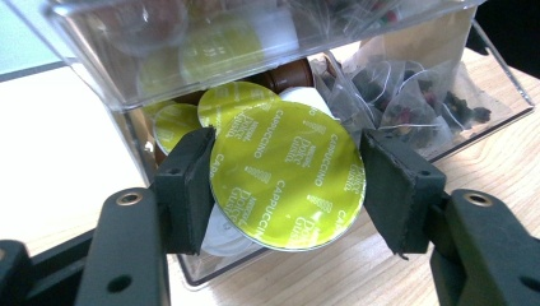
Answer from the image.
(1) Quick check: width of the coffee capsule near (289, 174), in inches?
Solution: 1.8 inches
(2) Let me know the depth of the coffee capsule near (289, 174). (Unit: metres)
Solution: 0.081 metres
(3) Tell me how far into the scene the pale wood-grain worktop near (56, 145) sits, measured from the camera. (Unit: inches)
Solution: 11.4 inches
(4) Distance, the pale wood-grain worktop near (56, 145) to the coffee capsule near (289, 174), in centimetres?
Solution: 31.0 centimetres
